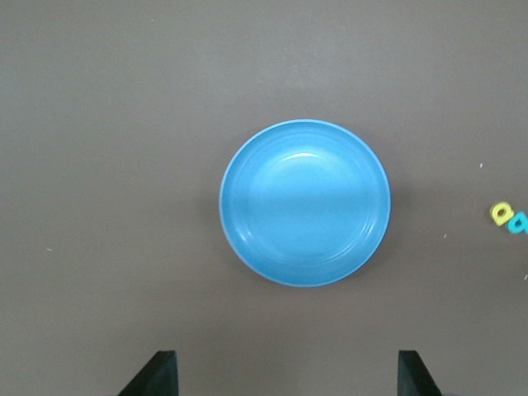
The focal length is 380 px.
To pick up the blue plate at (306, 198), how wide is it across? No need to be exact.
Measured across, the blue plate at (306, 198) comes to 20 cm.
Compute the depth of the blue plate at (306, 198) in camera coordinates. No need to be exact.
The range from the camera to the blue plate at (306, 198) is 45 cm.
